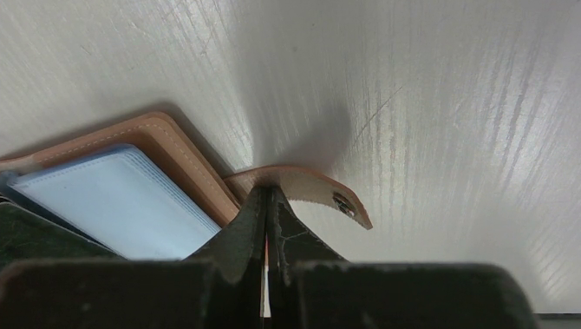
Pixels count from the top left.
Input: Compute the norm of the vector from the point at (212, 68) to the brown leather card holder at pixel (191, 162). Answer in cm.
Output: That's roughly 4 centimeters.
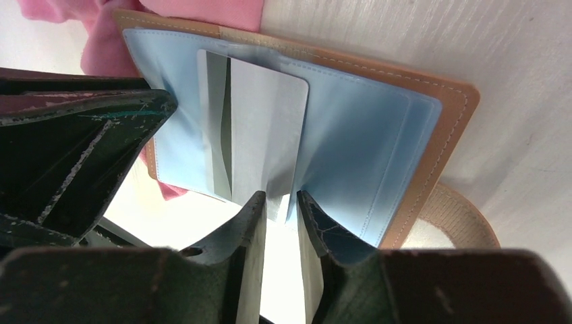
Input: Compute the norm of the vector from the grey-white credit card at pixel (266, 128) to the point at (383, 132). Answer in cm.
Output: That's roughly 5 centimeters.
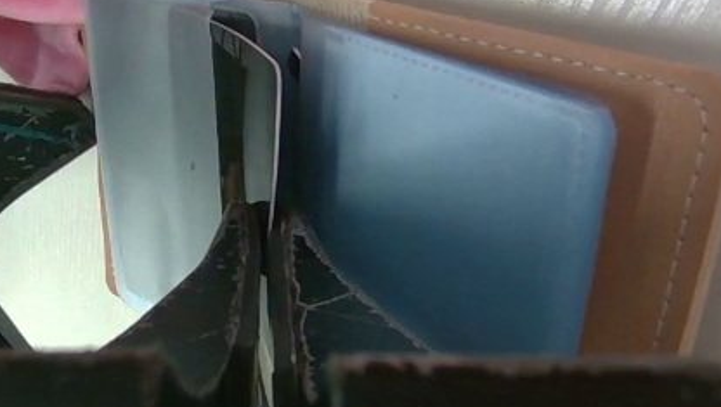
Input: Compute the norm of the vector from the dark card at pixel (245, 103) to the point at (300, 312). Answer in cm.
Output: That's roughly 8 centimeters.
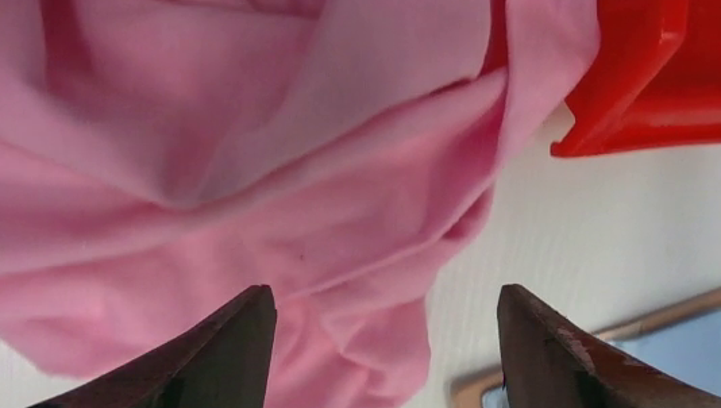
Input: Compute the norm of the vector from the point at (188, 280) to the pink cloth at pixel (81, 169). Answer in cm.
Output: That's roughly 5 centimeters.
